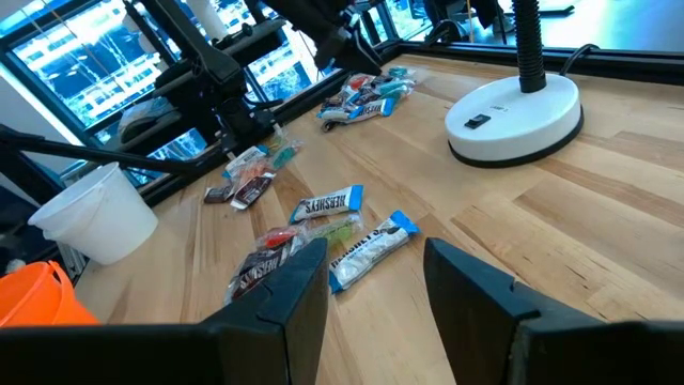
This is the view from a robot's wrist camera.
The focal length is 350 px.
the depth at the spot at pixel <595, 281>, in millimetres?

About 207 millimetres

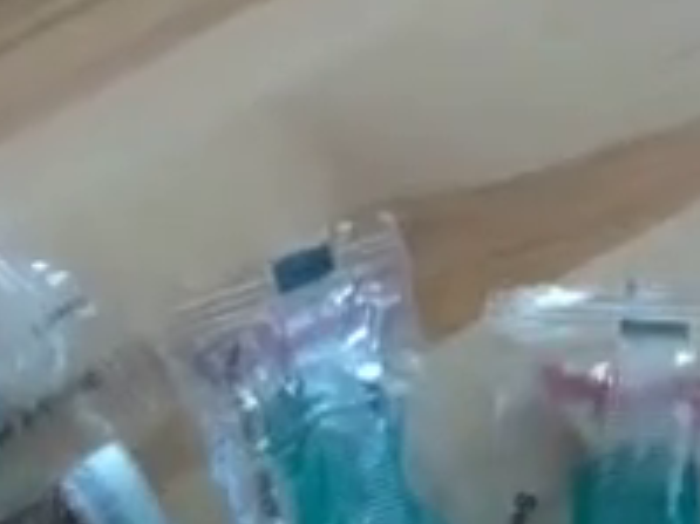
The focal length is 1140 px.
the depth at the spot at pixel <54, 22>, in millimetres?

About 179 millimetres

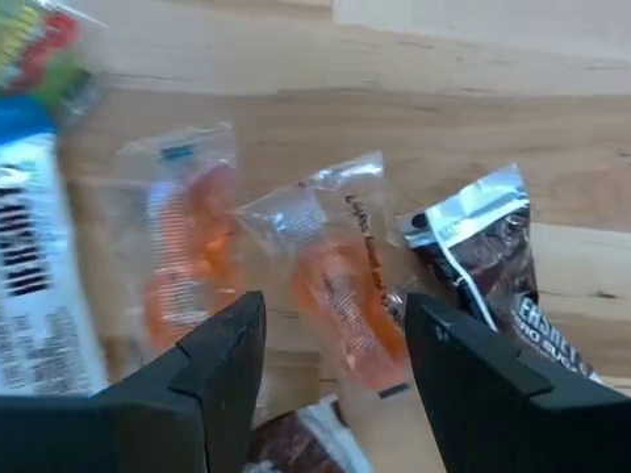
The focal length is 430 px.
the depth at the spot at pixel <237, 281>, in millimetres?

About 117 millimetres

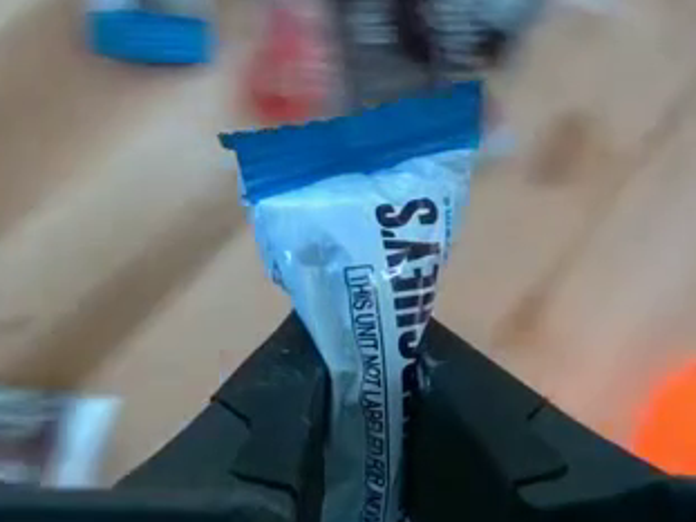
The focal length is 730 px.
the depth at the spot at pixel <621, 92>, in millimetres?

About 301 millimetres

